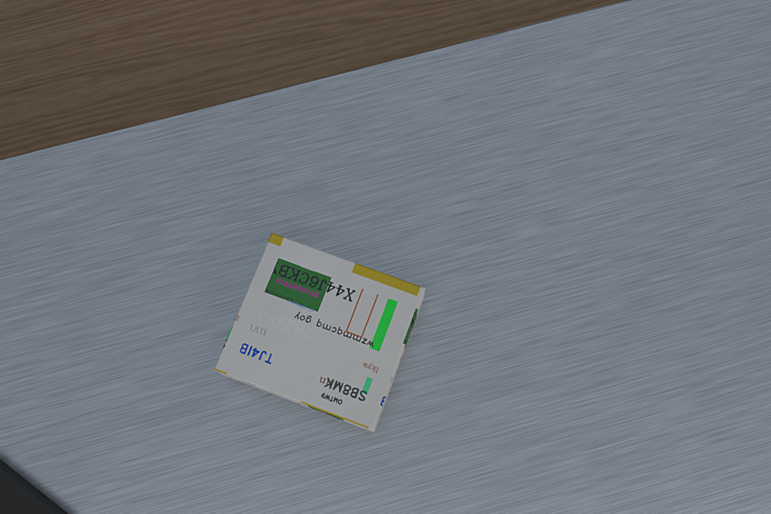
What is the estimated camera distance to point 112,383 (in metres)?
0.437

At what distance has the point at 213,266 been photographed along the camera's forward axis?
453mm

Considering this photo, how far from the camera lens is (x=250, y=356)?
1.352ft

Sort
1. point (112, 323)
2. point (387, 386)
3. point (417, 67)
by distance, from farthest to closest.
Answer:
point (417, 67)
point (112, 323)
point (387, 386)

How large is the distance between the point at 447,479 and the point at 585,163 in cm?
18.9

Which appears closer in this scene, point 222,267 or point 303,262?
point 303,262

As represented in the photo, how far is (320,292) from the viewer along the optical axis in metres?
0.420

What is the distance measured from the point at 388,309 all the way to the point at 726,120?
22.6 cm

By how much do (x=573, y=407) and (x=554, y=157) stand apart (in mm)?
139

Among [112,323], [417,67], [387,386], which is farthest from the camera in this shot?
[417,67]

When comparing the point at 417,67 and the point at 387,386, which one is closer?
the point at 387,386

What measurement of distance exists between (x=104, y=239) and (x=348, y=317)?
0.484 feet

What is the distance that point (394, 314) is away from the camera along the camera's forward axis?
417 millimetres

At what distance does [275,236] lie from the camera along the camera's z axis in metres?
0.427

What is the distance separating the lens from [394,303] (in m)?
0.418

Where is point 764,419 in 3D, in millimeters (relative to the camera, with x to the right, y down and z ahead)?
(197, 85, 431)

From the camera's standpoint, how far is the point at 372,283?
0.421 m

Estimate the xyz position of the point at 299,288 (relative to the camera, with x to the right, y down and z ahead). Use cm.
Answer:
(-4.4, 1.6, 42.1)

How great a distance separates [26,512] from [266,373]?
13.9 cm

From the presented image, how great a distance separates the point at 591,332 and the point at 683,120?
136 mm

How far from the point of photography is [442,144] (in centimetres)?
47.0

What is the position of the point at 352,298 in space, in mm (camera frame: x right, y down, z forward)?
(-17, 21, 419)
